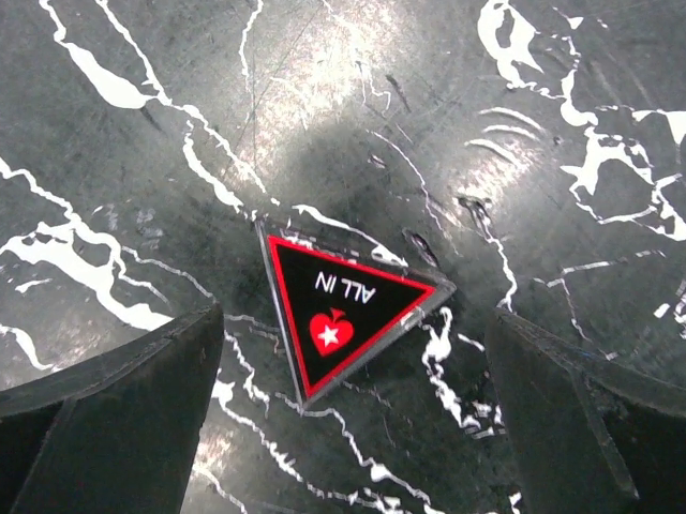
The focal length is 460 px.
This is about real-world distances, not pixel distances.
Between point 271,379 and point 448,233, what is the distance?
8.2cm

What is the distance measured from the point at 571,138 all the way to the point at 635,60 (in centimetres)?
3.2

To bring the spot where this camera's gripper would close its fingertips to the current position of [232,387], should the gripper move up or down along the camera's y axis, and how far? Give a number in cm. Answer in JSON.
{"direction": "down", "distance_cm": 2.8}

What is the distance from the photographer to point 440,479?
18.2cm

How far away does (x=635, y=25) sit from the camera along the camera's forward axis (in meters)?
0.15

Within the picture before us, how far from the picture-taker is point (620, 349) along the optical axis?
173 millimetres

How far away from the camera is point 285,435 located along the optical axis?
0.17m

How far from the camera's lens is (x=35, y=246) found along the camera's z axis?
0.15m

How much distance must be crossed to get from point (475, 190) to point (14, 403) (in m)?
0.14

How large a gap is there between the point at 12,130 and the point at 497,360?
0.17 metres

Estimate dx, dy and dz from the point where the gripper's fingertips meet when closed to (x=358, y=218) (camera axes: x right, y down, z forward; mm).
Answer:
(2, -32, 8)

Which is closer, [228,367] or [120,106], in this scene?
[120,106]

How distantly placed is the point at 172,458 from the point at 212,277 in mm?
64

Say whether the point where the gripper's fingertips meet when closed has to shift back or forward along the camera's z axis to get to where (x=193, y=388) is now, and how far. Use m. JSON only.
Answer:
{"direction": "back", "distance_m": 0.025}

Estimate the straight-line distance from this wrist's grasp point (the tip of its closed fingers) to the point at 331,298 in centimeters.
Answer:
1.1

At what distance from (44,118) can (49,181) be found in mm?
19

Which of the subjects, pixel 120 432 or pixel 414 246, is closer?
pixel 120 432

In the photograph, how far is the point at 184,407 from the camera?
11.9 cm

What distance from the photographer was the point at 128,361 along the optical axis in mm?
96

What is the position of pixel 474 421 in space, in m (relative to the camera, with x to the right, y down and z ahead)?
(0.051, 0.064, 0.177)

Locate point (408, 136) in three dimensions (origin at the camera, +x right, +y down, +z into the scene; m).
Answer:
(0.022, -0.039, 0.152)

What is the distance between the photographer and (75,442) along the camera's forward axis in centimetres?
7.4

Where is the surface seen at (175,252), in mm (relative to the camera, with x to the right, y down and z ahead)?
(-56, -2, 157)

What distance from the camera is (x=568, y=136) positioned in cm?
15.4
